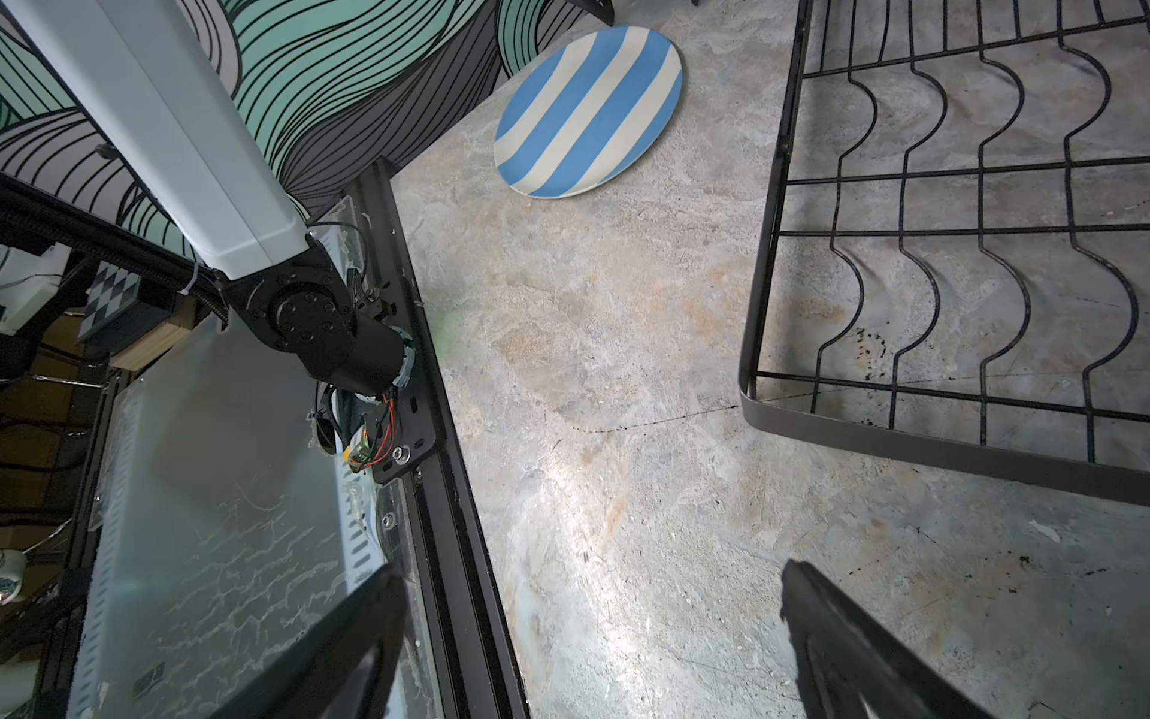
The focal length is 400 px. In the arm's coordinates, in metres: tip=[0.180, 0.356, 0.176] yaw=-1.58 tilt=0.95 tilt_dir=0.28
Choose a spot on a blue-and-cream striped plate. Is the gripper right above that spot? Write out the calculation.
Blue-and-cream striped plate: at (589, 111)
Where the gripper would land: (691, 570)
Error right in the picture ≈ -0.063 m
Error up in the picture ≈ 0.389 m
Picture right, in the arm's axes = (cos(yaw), sin(yaw)) = (cos(-1.58), sin(-1.58)) = (-0.009, -1.000)
Picture up, in the arm's axes = (-sin(yaw), cos(yaw)) = (1.000, -0.009)
Move = error right · picture right + error up · picture up = -0.063 · (-0.009, -1.000) + 0.389 · (1.000, -0.009) = (0.390, 0.059) m
Goal = tip + move = (0.180, 0.356) + (0.390, 0.059) = (0.570, 0.415) m
Length of the move = √(0.390² + 0.059²) = 0.394 m
Lined up (within 0.02 m)? 0.394 ≥ 0.02, so no
